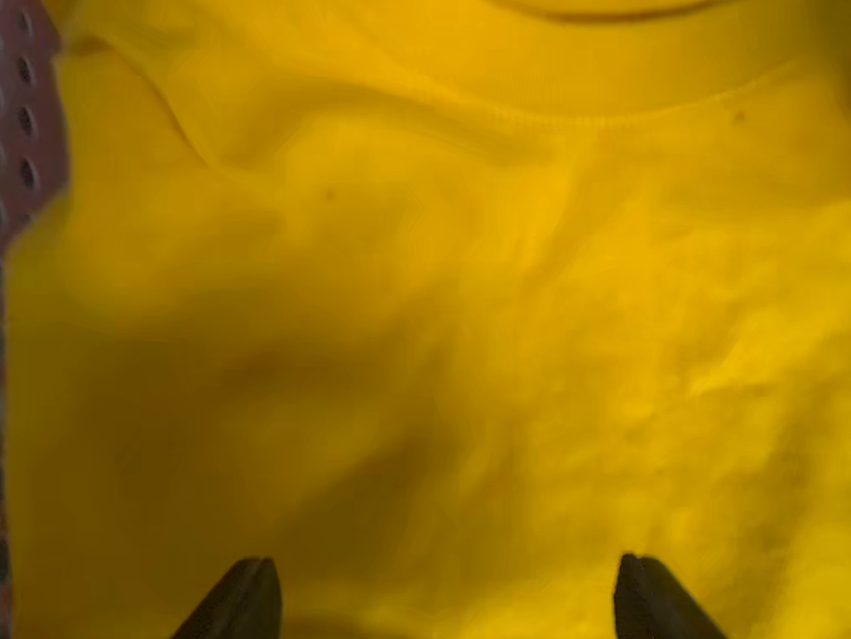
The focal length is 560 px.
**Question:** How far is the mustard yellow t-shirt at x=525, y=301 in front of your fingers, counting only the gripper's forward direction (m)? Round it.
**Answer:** 0.06m or so.

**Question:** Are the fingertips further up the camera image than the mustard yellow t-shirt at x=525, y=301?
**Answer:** No.

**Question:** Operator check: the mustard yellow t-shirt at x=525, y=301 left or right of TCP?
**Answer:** I'm going with right.

